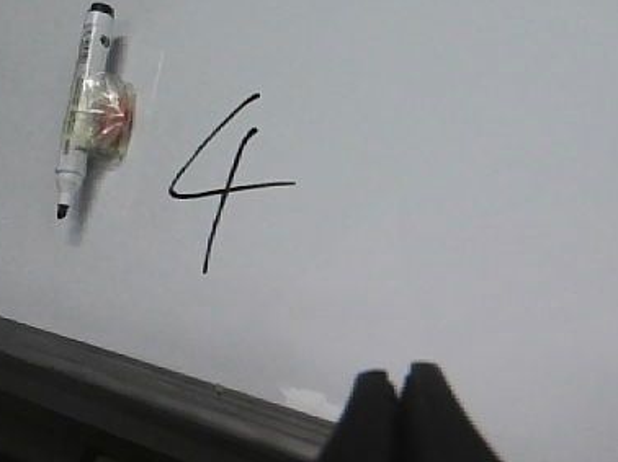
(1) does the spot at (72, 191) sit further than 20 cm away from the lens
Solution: yes
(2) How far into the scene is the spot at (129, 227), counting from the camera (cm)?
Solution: 45.3 cm
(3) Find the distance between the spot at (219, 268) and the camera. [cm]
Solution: 40.7 cm
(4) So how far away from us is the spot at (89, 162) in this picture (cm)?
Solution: 48.7 cm
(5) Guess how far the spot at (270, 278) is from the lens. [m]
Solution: 0.387 m
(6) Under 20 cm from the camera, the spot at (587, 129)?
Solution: no
